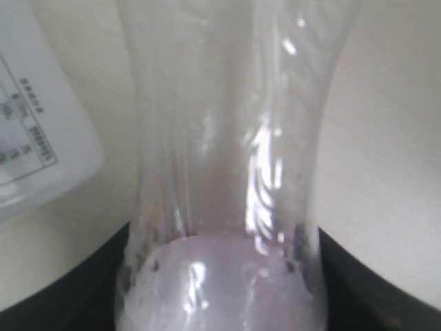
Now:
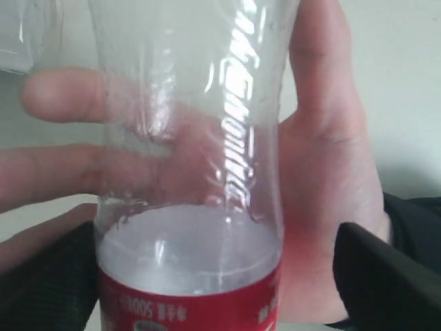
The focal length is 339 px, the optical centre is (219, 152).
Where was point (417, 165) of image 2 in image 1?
out of view
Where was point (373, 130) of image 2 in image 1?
out of view
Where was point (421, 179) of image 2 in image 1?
out of view
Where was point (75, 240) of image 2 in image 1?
on the gripper
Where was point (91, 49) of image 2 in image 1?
out of view
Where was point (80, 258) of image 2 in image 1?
on the gripper
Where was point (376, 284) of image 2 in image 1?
on the gripper
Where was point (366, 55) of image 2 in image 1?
out of view
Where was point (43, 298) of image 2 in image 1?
on the gripper
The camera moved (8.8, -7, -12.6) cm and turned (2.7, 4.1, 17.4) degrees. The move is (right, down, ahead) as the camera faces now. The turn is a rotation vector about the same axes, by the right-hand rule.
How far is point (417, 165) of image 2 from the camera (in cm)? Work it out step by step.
Match in image 1: out of view, so can't triangulate
Estimated depth ≈ 28.4 cm
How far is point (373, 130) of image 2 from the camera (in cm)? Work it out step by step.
Match in image 1: out of view, so can't triangulate
Estimated depth ≈ 27.4 cm
